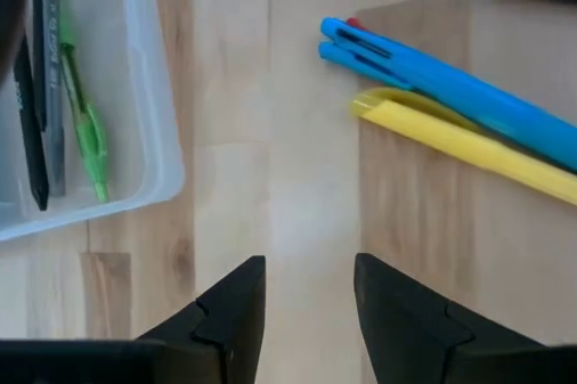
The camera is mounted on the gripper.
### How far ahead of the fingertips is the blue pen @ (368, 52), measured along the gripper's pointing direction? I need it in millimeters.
73 mm

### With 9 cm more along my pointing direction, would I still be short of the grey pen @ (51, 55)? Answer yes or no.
yes

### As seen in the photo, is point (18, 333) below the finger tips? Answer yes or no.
yes

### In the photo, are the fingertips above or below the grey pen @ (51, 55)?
below

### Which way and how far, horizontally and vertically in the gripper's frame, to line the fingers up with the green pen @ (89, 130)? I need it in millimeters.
left: 118 mm; up: 26 mm

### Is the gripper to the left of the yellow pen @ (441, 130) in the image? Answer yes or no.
yes

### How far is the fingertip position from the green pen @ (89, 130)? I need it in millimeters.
167 mm

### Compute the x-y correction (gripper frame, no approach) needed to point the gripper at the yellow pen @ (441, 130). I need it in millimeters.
right: 55 mm; up: 35 mm

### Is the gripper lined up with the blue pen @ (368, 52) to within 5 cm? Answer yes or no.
no

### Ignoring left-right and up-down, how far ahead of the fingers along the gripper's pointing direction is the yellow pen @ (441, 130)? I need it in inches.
2.1 in

